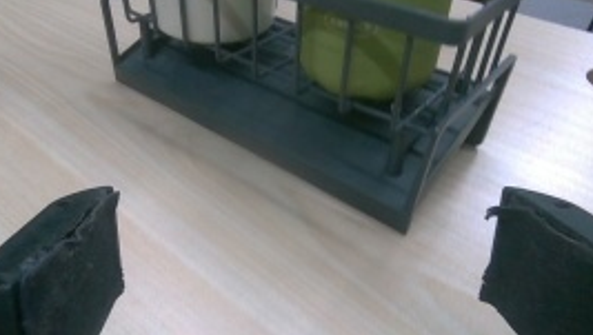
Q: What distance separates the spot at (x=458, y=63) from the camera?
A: Maybe 192 millimeters.
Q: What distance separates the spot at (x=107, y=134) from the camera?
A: Maybe 290 millimeters.
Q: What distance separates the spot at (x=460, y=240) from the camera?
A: Maybe 237 millimeters.
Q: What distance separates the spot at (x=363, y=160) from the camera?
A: Maybe 251 millimeters.
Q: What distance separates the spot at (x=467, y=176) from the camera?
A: Maybe 276 millimeters.
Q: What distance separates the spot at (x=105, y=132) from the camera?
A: Maybe 291 millimeters.
